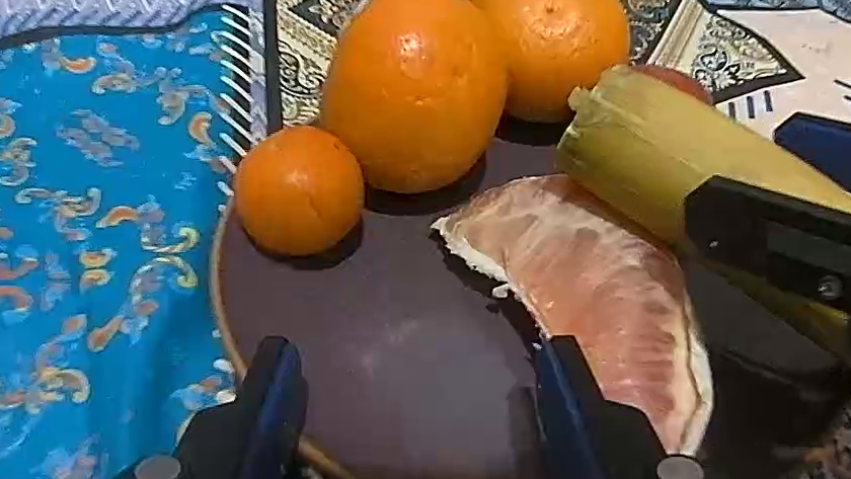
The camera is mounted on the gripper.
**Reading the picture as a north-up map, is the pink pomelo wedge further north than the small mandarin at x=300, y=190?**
No

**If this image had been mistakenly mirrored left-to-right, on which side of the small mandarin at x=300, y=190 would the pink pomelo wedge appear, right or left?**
Left

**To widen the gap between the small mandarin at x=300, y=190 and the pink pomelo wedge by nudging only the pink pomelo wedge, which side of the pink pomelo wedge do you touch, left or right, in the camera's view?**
Left

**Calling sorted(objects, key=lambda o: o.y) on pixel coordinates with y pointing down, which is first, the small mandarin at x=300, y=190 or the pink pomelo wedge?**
The small mandarin

